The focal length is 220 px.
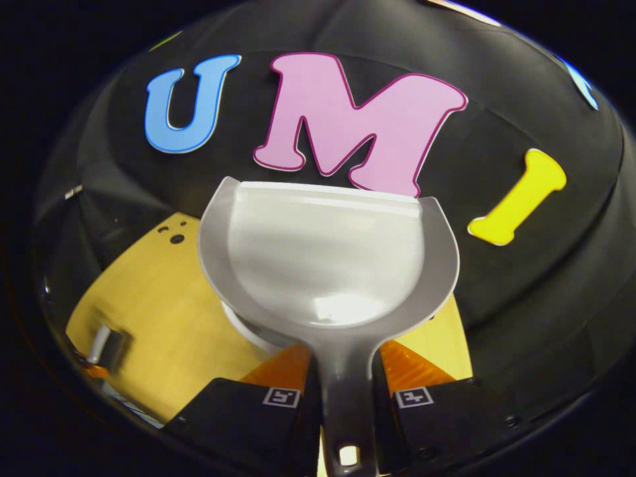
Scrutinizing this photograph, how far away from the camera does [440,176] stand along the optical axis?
304 millimetres

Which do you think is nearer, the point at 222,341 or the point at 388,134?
the point at 388,134

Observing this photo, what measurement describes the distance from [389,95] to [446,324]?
25.15 inches

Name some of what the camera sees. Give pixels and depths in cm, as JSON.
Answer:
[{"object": "grey plastic dustpan", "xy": [326, 256], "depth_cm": 17.5}]

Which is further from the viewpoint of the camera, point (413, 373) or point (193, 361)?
point (193, 361)

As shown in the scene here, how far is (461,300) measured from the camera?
0.552 meters

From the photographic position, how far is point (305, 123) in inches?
11.71

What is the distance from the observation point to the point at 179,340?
347 mm

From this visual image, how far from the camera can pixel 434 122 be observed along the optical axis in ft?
0.800

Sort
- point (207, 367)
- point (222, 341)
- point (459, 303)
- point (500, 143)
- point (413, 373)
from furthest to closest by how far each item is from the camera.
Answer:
point (459, 303), point (222, 341), point (207, 367), point (500, 143), point (413, 373)

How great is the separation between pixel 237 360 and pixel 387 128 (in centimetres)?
55.6

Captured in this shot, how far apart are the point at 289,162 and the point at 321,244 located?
249 millimetres

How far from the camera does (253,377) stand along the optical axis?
0.083 m

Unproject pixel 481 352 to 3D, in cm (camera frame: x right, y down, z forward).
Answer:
(56.1, 46.2, 47.0)

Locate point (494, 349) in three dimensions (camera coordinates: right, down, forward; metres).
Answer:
(0.593, 0.440, 0.437)

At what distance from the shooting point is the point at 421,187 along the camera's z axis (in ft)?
1.083

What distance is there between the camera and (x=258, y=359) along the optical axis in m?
0.362
